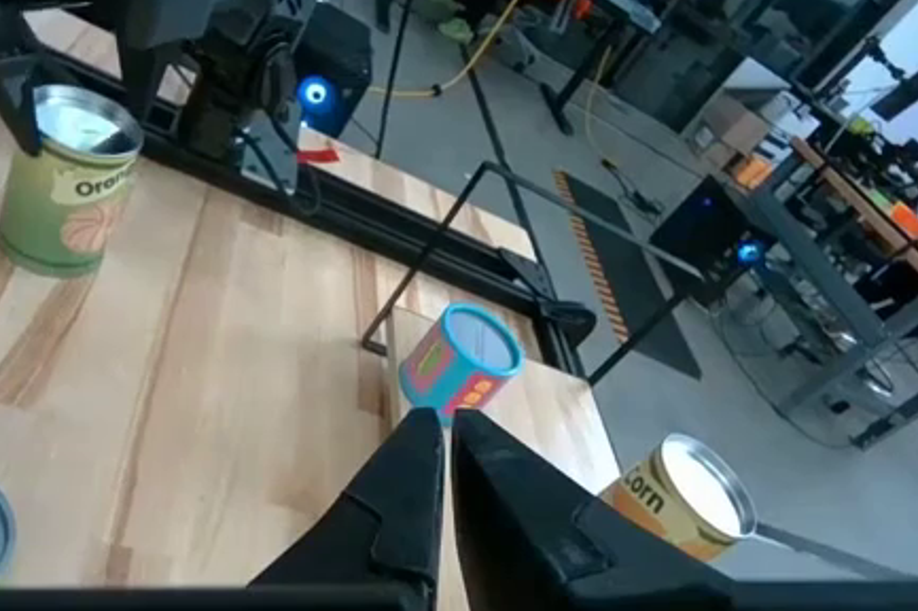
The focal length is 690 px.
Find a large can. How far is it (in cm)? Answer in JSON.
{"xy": [71, 181], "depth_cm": 39.7}
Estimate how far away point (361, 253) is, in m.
0.654
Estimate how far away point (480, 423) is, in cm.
10.0
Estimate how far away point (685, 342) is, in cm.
302.5
